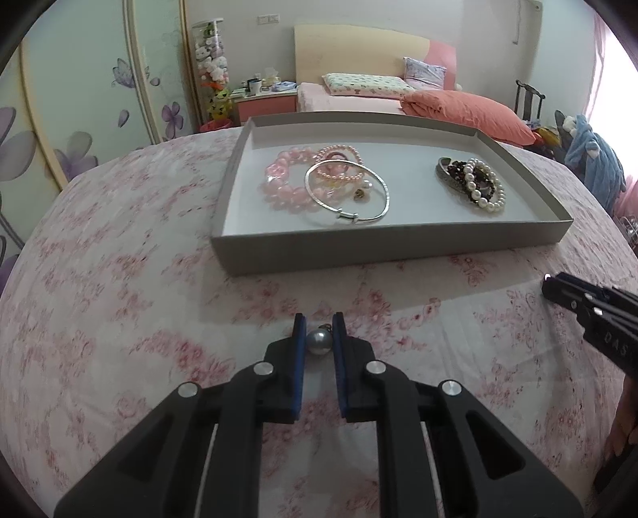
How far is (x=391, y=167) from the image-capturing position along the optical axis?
0.233 m

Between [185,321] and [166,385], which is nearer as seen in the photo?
[166,385]

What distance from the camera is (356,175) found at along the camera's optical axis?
0.202 metres

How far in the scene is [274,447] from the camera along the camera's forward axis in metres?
0.087

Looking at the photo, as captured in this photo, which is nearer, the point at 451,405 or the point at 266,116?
the point at 451,405

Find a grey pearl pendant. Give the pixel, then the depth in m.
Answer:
(318, 341), 0.115 m

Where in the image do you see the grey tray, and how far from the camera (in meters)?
(384,244), 0.139 meters

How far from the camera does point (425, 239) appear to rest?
0.458 ft

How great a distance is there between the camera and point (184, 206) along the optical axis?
7.71 inches

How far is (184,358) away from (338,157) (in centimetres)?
20.4

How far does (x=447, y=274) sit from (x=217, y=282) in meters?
0.149

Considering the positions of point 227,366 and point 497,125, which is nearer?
point 227,366

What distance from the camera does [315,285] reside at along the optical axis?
0.145 m

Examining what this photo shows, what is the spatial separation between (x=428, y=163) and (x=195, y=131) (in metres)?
2.118

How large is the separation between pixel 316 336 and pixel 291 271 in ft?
0.160

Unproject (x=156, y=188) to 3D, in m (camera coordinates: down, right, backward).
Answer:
(-0.077, -0.177, -0.220)

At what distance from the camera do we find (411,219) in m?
0.182

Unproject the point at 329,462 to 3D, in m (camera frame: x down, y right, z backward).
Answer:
(0.091, 0.005, -0.083)

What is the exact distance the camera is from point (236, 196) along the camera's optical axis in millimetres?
181
